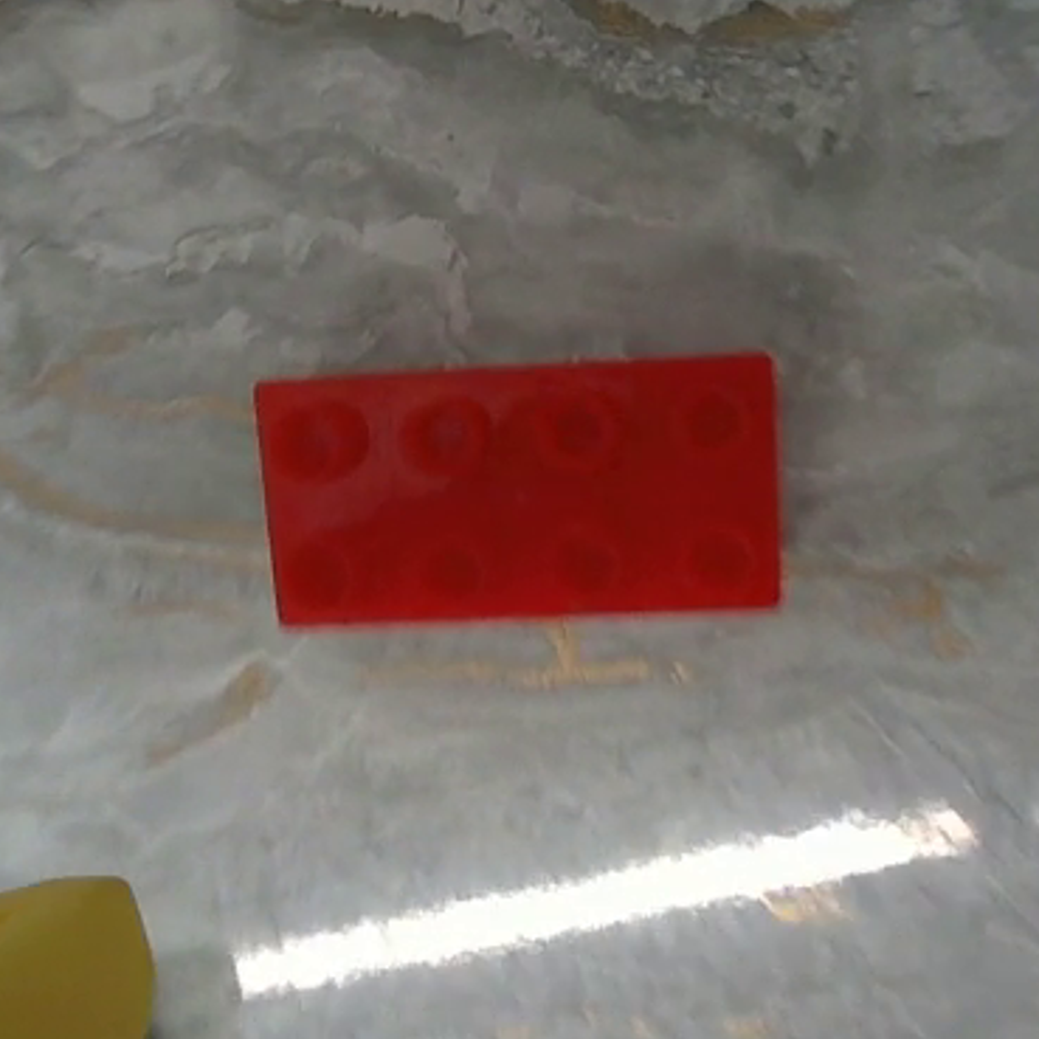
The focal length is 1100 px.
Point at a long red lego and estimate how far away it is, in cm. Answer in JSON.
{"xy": [567, 488], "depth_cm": 13.4}
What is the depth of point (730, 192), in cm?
14.7
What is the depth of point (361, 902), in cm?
16.4
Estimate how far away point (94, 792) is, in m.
0.163
